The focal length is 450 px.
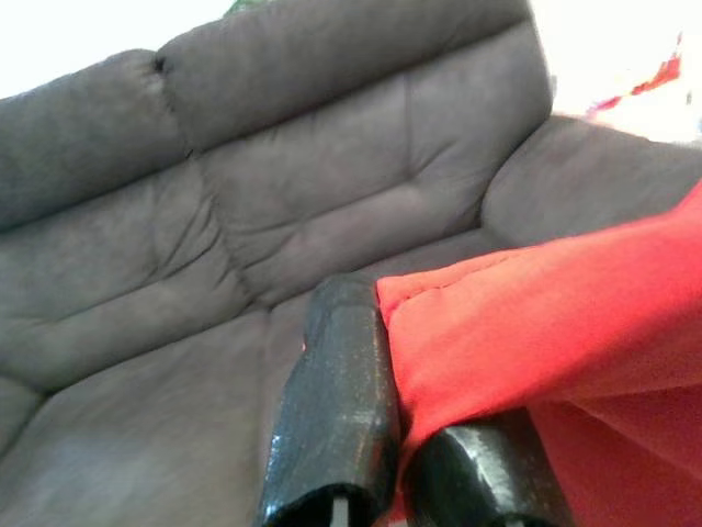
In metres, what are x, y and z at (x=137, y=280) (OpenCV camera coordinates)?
(-0.419, 0.037, 0.859)

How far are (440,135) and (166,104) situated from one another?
0.510m

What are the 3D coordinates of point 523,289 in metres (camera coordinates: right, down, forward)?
(0.024, 0.004, 0.062)

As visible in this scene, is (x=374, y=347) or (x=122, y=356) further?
(x=122, y=356)

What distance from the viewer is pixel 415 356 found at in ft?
0.205

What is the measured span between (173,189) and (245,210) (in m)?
0.144

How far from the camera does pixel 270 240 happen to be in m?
0.868

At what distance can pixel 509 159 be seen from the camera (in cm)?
85.6

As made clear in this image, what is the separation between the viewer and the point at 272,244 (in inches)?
34.21

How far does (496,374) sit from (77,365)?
1001mm

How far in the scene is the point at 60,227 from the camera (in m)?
0.848

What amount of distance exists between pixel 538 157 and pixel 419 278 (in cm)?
80.1

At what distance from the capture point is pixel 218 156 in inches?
33.52

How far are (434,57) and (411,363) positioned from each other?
881mm

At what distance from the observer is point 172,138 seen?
2.734 ft

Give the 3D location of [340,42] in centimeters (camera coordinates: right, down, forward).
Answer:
(-2.4, -38.8, 78.6)

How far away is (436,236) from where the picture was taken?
867mm

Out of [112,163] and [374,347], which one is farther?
[112,163]

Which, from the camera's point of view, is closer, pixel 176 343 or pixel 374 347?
pixel 374 347

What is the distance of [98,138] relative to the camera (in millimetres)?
799

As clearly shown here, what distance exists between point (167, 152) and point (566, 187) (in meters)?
0.704
